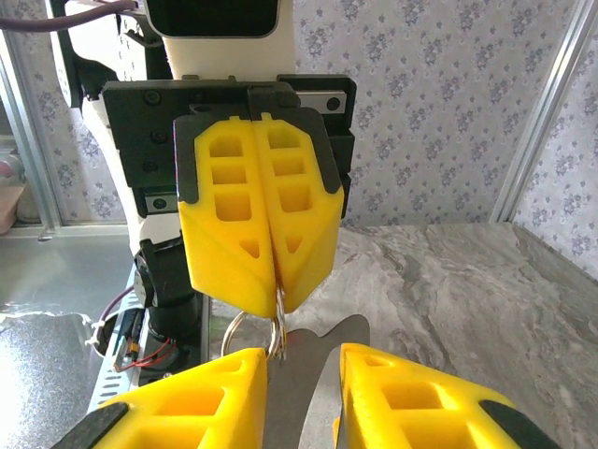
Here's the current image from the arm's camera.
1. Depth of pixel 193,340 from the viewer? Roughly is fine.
49cm.
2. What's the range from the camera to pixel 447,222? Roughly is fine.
92cm.
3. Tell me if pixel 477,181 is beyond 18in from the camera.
Yes.
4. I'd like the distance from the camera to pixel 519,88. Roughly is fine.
78cm.
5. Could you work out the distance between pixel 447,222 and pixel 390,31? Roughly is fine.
48cm.
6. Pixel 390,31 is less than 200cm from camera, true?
Yes.
